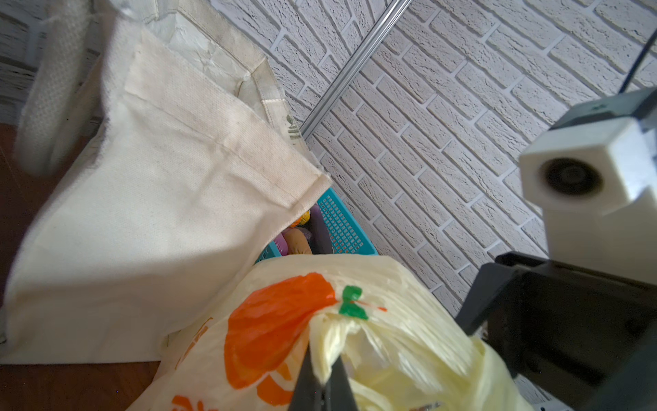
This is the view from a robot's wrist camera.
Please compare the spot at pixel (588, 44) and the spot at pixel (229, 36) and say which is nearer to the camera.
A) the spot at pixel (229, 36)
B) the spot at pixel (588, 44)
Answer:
A
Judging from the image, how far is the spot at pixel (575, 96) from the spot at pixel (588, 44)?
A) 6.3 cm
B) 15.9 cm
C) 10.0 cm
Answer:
C
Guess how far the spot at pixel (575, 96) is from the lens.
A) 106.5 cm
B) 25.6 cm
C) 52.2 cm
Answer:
C
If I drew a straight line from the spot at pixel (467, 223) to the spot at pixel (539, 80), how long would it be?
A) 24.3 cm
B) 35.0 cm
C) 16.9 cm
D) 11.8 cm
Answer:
B
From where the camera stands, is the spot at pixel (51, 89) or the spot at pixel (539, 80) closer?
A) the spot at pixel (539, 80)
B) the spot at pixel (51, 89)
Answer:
B
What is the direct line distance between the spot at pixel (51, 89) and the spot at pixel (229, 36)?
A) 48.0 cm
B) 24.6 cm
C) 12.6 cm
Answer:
B
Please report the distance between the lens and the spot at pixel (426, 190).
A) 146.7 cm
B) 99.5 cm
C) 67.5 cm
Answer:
C
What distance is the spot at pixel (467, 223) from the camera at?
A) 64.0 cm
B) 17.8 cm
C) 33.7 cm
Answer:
A
